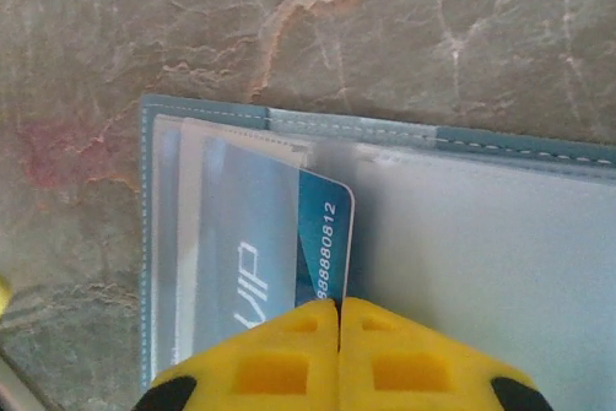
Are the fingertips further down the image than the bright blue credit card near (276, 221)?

Yes.

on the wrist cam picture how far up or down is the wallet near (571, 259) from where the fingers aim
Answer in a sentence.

You need 0.024 meters up.

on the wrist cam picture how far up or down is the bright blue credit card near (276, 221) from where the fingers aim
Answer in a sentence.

You need 0.010 meters up.

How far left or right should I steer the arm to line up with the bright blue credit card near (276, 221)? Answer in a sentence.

It's 0.015 meters left.

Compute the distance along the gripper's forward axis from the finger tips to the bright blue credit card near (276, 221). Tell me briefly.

0.020 meters from the fingertips.

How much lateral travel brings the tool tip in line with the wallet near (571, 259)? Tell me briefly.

About 0.035 meters right, I think.

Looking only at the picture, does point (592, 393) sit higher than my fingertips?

No.

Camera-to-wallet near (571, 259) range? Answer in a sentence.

It's roughly 0.074 meters from the lens.

